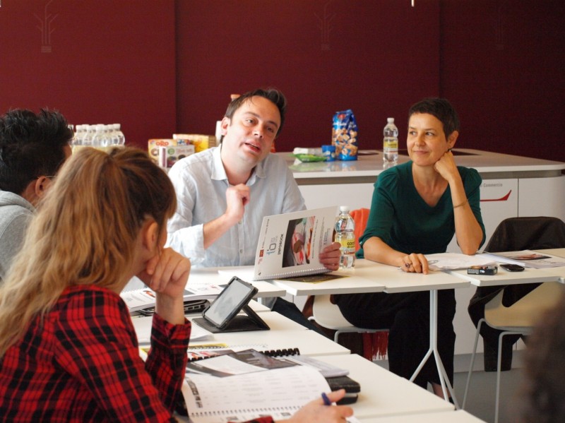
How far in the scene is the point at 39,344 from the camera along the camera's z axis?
2160 mm

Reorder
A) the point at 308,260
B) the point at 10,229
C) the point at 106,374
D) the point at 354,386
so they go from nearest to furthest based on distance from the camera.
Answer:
1. the point at 106,374
2. the point at 354,386
3. the point at 10,229
4. the point at 308,260

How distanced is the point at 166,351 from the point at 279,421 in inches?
17.1

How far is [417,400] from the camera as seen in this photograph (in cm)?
277

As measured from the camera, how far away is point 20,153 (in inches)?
142

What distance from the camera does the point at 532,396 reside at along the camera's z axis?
116 cm

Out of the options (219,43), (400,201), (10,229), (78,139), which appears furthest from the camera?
(219,43)

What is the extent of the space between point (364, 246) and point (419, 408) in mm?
2812

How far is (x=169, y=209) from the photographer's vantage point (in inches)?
98.2

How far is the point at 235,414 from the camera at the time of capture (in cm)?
254

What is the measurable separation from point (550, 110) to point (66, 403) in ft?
36.1

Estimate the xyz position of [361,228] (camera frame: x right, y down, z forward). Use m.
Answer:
(0.36, 0.08, 6.28)

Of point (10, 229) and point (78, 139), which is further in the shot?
point (78, 139)

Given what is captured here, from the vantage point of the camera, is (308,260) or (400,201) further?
(400,201)

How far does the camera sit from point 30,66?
10.6 metres

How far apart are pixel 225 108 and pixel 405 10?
1.82 metres

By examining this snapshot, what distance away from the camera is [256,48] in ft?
37.4

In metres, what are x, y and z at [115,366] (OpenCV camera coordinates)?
(-0.26, 0.24, 2.14)

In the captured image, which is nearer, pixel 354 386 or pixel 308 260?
pixel 354 386

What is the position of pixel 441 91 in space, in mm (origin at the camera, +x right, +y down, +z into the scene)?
(1410, -1068, 12253)

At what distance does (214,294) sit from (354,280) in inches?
27.3

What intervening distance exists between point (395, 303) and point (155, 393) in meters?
3.31

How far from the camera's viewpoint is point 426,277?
480 centimetres
